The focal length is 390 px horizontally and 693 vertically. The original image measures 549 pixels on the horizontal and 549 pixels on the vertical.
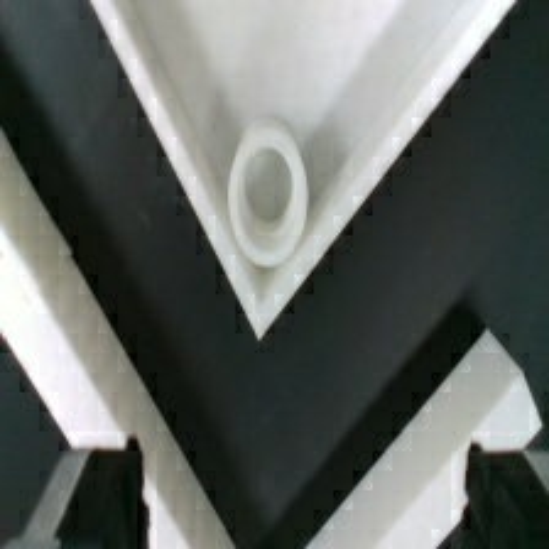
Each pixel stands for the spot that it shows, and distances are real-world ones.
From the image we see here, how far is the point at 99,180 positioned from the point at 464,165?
0.172m

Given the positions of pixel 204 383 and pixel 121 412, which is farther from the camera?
pixel 204 383

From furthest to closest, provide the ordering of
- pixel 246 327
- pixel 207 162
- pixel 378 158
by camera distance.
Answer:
1. pixel 246 327
2. pixel 207 162
3. pixel 378 158

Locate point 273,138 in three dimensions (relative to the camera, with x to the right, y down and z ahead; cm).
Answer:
(-0.2, -2.9, 15.2)

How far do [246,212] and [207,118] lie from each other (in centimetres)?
3.0

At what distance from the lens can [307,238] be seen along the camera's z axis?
0.159m

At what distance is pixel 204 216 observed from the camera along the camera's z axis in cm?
15.3

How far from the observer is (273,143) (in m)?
0.152

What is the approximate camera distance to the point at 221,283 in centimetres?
19.1

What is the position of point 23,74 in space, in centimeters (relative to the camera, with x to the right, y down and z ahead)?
(-11.3, -4.9, 17.1)

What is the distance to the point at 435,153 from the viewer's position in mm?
184

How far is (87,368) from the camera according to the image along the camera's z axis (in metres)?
0.167

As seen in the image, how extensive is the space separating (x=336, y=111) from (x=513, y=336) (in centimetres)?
11.6

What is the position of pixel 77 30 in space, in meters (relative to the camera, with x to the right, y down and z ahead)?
(-0.087, -0.059, 0.169)

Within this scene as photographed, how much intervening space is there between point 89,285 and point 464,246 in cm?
18.4

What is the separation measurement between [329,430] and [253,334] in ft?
0.167

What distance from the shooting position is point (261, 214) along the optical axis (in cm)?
18.4

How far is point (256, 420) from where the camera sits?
0.204 metres

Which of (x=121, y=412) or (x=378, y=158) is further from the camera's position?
(x=121, y=412)

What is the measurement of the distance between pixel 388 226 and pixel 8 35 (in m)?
0.178

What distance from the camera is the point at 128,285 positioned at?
189mm

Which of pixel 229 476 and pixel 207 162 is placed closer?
pixel 207 162

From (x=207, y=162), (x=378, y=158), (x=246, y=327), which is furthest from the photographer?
(x=246, y=327)
